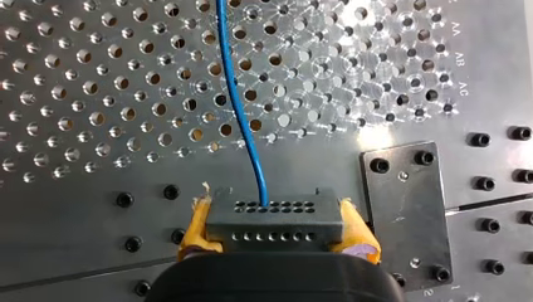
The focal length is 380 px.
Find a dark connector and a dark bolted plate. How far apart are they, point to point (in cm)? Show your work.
Dark connector: at (273, 220), depth ≈ 11.1 cm
Dark bolted plate: at (405, 208), depth ≈ 25.8 cm
Offset across the image ≈ 9.3 cm
Depth offset = 25.8 - 11.1 = 14.7 cm
Distance = √(offset across the image² + depth offset²) = √(9.3² + 14.7²) = 17.4 cm
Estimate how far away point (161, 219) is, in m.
0.253
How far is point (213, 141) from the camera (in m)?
0.251
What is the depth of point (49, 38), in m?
0.239
